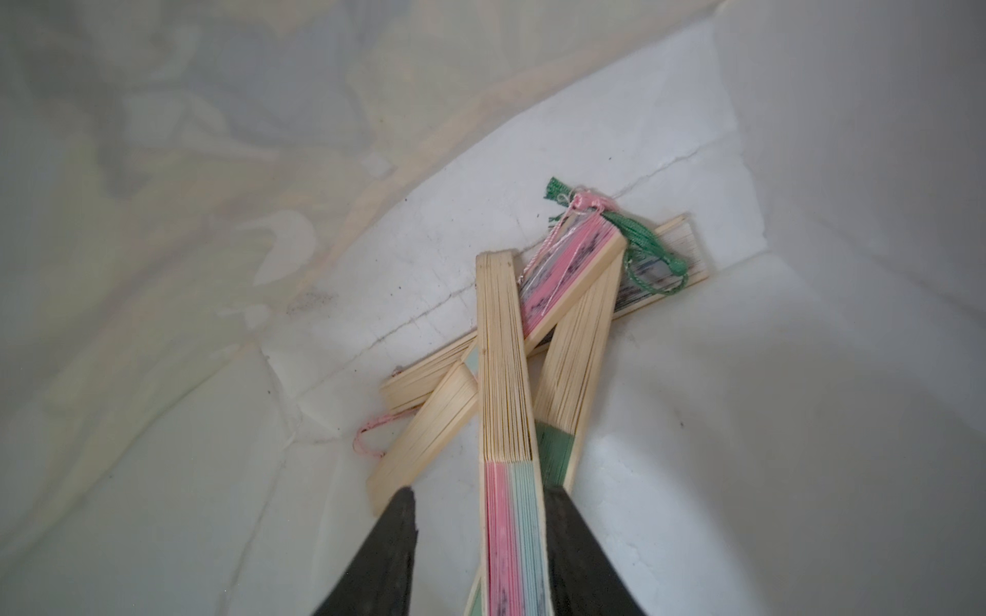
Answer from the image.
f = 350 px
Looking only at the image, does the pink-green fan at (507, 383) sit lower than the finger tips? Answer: no
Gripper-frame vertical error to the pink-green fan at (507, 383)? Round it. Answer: 0.03 m down
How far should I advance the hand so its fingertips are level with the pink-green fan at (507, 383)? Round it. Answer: about 0.09 m
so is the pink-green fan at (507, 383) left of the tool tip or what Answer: no
